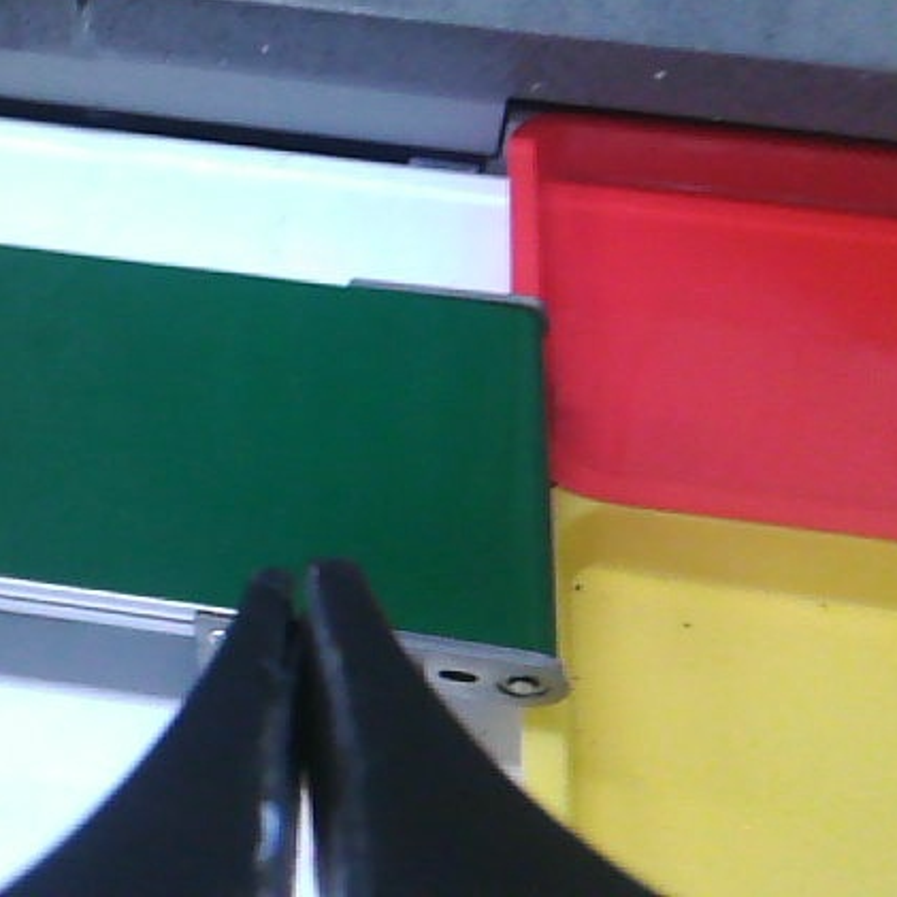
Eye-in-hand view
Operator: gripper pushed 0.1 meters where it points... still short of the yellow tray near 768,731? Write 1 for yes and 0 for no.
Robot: 1
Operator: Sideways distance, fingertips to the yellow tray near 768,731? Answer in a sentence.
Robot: The side-to-side move that centers the gripper on the yellow tray near 768,731 is 16.2 centimeters to the right.
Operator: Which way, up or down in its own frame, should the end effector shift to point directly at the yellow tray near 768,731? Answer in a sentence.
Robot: In the gripper's own frame, pointing straight at the yellow tray near 768,731 requires the gripper to move down.
